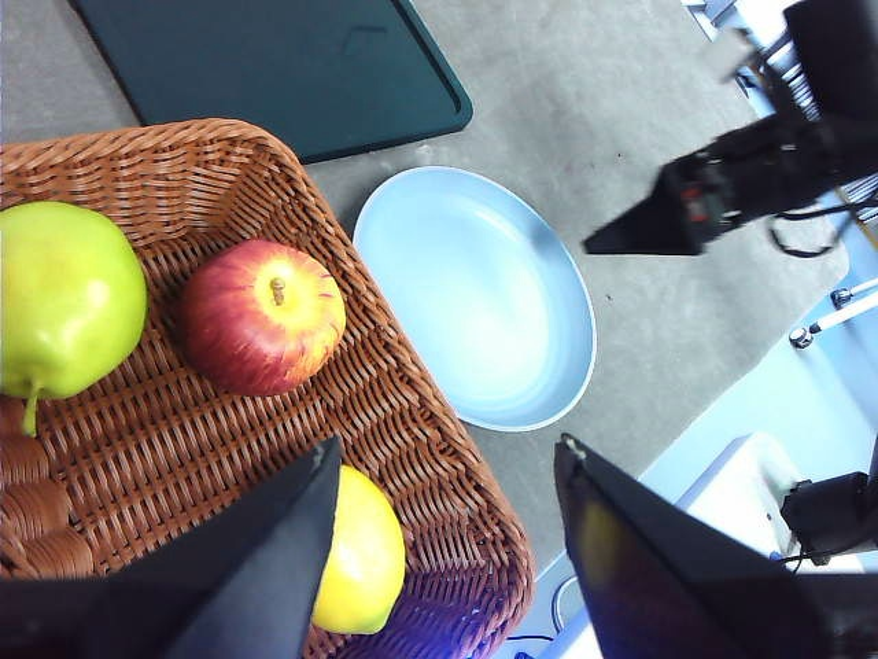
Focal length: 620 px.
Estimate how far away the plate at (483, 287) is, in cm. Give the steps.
True span ≈ 20.3 cm
Edges: (413, 169), (561, 415)
Span in pixels = √((561 − 413)² + (415 − 169)²) = 287 px
Depth = focal length × true span ÷ span in pixels = 620 × 20.3 ÷ 287 = 43.9 cm
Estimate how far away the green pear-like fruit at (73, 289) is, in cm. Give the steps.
True span ≈ 7.9 cm
Edges: (73, 205), (73, 394)
Span in pixels = 394 − 205 = 189 px
Depth = focal length × true span ÷ span in pixels = 620 × 7.9 ÷ 189 = 25.9 cm
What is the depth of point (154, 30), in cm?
39.8
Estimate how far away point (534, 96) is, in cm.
61.1
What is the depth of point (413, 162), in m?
0.48
